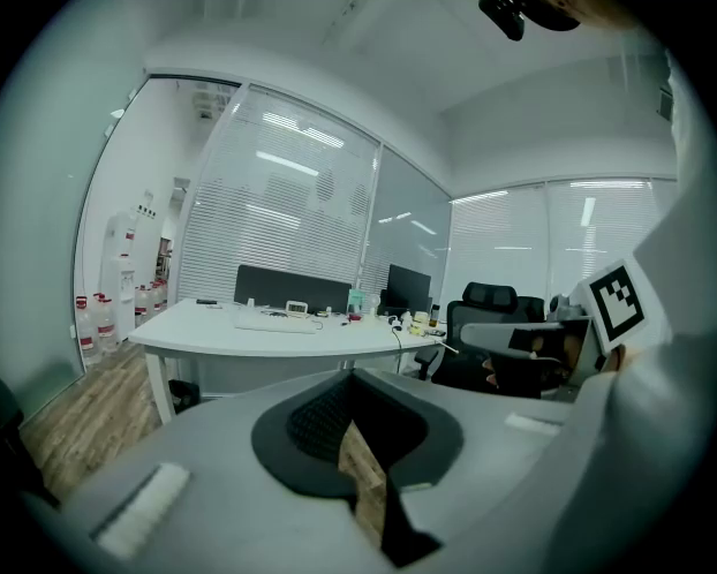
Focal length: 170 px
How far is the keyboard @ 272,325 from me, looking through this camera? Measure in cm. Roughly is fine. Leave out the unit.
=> 71
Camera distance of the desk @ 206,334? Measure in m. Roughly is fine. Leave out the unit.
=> 0.49
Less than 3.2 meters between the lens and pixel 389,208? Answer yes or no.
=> yes
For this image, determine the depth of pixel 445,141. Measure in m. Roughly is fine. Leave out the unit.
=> 2.05
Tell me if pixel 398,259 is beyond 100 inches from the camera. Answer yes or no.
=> no
